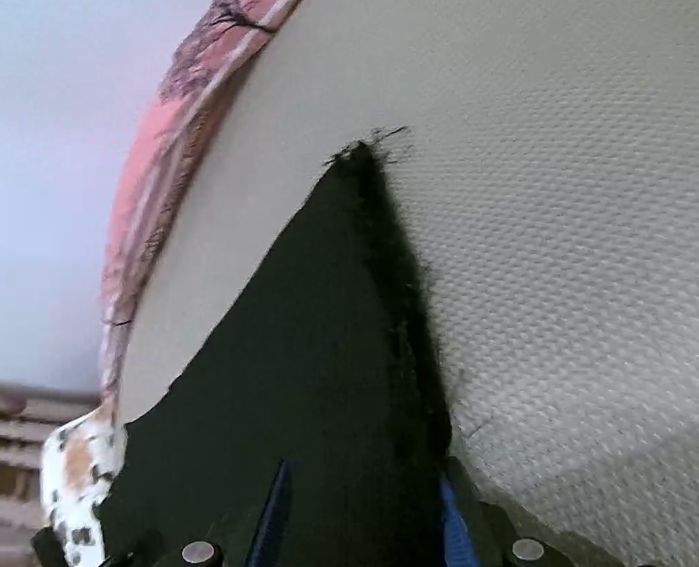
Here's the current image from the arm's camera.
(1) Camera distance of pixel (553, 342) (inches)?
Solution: Around 3.5 inches.
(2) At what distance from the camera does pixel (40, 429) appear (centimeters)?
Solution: Around 114.2 centimeters.
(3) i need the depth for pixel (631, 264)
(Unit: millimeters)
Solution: Around 78 millimeters.
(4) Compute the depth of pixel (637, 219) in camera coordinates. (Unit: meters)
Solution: Around 0.078 meters.
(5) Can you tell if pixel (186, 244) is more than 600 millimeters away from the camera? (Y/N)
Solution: N.
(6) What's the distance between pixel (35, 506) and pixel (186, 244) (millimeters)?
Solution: Around 1288 millimeters.
